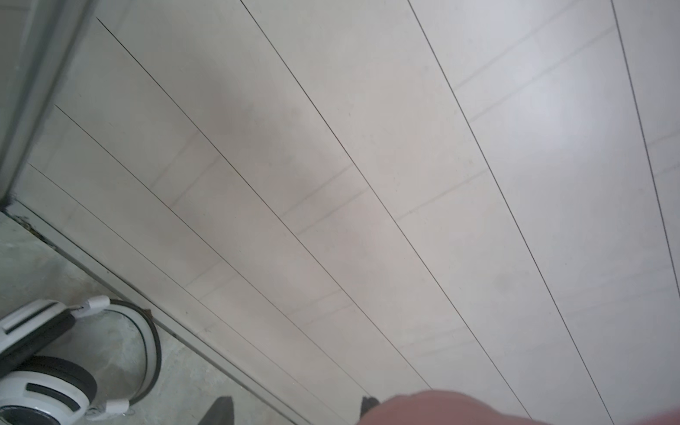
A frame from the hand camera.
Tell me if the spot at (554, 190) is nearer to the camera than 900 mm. Yes.
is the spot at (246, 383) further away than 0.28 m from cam Yes.
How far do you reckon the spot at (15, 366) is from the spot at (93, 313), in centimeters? Around 15 cm.
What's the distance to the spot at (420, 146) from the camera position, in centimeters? 36 cm.
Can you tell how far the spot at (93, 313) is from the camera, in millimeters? Its depth is about 401 mm.
